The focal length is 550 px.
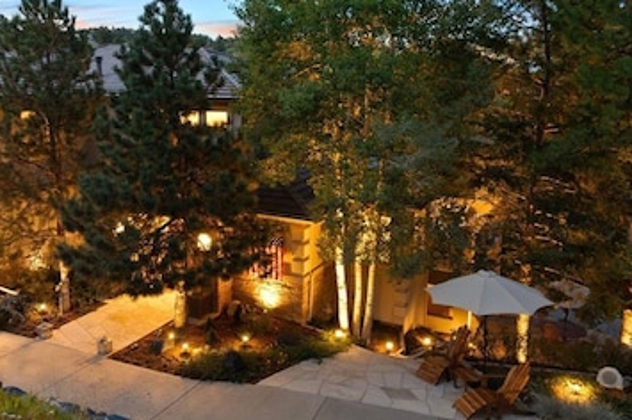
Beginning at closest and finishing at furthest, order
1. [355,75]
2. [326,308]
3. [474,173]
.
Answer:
[355,75]
[474,173]
[326,308]

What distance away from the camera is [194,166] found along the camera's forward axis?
999 cm

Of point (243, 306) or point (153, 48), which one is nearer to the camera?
point (153, 48)

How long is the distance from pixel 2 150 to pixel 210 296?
5484 mm

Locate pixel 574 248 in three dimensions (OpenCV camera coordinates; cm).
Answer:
(462, 66, 1062)

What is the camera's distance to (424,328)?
14633 mm

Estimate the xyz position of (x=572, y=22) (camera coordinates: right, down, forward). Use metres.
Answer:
(3.96, -2.95, 8.86)

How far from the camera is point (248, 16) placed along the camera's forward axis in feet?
31.4

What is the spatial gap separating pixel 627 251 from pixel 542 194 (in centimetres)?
180

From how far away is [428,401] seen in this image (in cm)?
969

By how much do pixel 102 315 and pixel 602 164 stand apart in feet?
34.8

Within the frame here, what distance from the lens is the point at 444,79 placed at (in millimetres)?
10299

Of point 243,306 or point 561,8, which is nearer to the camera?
point 561,8

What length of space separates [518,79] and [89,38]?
8.75 metres

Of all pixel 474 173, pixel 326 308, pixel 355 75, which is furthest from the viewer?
pixel 326 308

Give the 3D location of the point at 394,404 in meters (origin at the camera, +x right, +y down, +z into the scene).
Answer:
(1.23, 3.13, 9.44)

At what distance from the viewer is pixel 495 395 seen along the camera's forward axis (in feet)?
30.7

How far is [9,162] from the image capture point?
10701 millimetres

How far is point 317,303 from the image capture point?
13418mm

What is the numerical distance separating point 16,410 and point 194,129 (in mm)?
5826

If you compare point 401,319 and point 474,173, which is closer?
point 474,173

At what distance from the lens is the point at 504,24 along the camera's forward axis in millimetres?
10284

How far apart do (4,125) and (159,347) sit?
537cm
